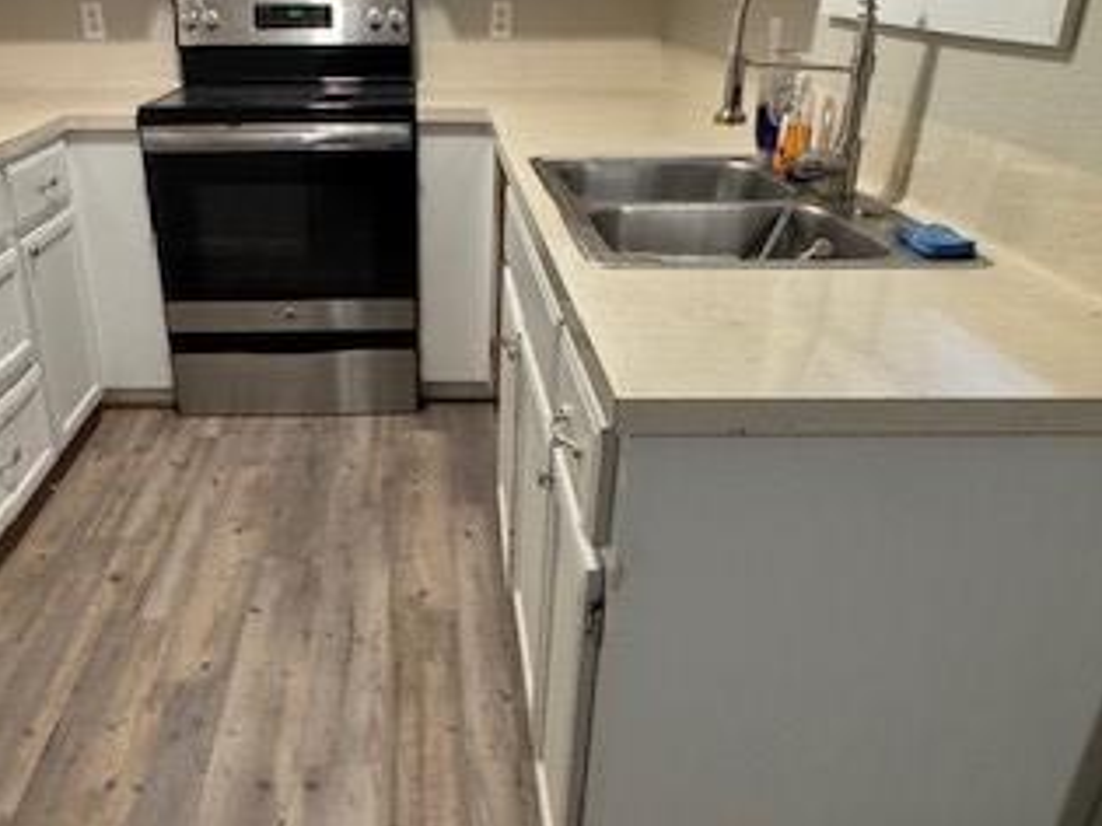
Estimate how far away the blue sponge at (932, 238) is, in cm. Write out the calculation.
Edges: (895, 236), (978, 248)
True span ≈ 11.9 cm
Span in the image = √((978 - 895)² + (248 - 236)²) = 84 px
Focal length ≈ 970 px
Distance from the camera = focal length × true span / span in the image = 970 × 11.9 / 84 = 137.4 cm
